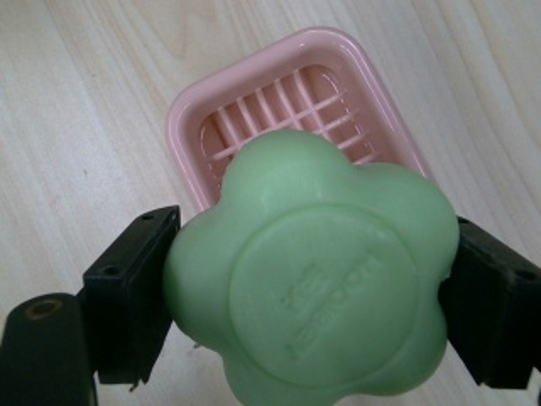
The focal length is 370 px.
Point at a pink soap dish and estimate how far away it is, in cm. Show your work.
Pixel: (305, 87)
Edges: (168, 131), (389, 99)
Size in pixels = √((389 - 168)² + (131 - 99)²) = 223 px
Actual size ≈ 8.6 cm
Depth = focal length × actual size / size in pixels = 370 × 8.6 / 223 = 14.3 cm
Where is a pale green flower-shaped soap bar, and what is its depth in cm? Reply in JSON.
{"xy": [308, 266], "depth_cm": 6.9}
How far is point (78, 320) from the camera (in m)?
0.061
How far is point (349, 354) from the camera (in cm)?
7.2
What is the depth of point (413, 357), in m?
0.075
